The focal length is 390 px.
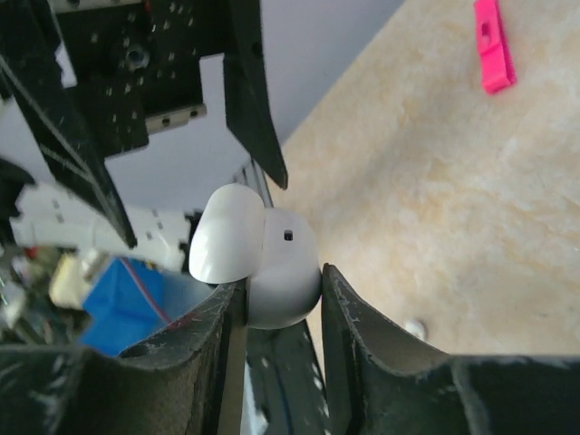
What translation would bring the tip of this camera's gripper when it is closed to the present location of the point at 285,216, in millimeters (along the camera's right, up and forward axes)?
(-1, 22, 14)

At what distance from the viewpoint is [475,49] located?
46.7 centimetres

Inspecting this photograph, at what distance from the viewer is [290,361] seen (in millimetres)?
496

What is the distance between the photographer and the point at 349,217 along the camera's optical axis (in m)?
0.522

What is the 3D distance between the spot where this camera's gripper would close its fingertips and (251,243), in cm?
2.4

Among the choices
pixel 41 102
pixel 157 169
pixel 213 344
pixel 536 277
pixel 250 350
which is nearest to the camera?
pixel 213 344

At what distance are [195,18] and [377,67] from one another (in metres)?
0.451

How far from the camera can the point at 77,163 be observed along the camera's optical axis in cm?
20.7

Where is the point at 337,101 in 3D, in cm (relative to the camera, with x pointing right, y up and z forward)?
(8.1, 19.5, 66.3)

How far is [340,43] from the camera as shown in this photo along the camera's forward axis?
0.705 m

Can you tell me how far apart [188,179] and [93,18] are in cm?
63.7

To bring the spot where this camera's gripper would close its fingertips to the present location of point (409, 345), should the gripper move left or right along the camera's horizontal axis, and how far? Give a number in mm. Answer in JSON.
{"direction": "right", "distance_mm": 24}

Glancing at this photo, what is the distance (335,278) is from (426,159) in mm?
377

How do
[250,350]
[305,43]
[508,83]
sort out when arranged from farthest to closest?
[305,43], [250,350], [508,83]

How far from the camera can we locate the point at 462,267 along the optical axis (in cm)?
36.9

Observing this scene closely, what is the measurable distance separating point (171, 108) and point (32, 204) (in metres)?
0.290

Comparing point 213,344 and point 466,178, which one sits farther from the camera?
point 466,178

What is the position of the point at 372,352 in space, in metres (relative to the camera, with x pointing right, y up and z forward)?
(0.015, -0.025, 0.070)

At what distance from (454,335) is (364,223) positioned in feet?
0.606

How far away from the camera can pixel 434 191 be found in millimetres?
431

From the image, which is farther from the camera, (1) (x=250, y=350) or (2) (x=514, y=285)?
(1) (x=250, y=350)

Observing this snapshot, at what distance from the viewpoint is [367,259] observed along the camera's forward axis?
46.8 centimetres

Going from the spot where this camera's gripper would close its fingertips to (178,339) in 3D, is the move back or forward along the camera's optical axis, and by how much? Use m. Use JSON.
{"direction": "back", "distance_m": 0.070}

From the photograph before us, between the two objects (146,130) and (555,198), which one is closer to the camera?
(146,130)

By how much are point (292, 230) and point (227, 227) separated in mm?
31

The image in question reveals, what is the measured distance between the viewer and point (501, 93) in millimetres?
412

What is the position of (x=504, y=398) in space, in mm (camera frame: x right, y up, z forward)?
(18, -15, 32)
